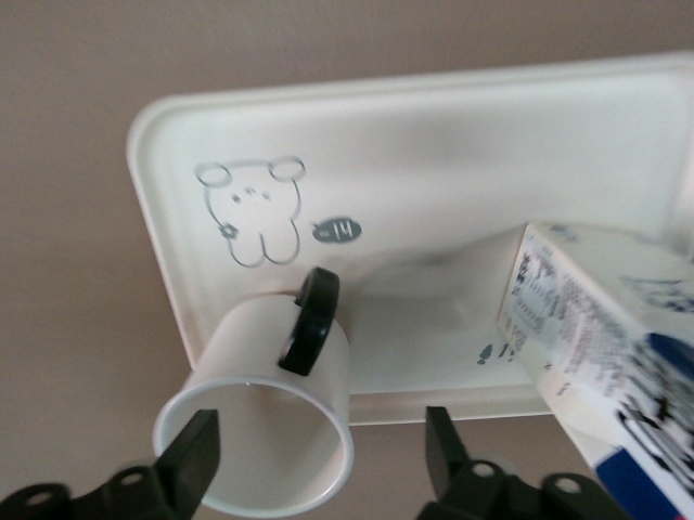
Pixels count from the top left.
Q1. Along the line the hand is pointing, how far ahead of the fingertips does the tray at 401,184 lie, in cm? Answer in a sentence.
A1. In the gripper's forward direction, the gap from the tips to the tray at 401,184 measures 7.7 cm.

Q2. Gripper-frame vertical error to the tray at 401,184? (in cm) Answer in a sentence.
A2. For the arm to point straight at the tray at 401,184, its up/down shift in the tool frame is 10.0 cm up.

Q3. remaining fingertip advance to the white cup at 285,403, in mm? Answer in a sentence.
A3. Along the gripper's pointing direction, the white cup at 285,403 lies ahead of the fingertips by 119 mm.

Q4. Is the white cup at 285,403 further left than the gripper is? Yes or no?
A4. yes

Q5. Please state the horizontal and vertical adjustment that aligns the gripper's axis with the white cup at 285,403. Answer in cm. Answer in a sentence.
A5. In the end effector's frame, pointing the fingers straight at the white cup at 285,403 calls for a shift of 3.4 cm left and 4.3 cm down.

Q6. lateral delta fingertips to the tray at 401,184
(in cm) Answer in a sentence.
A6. The TCP must translate sideways to align with the tray at 401,184, by 3.8 cm right.

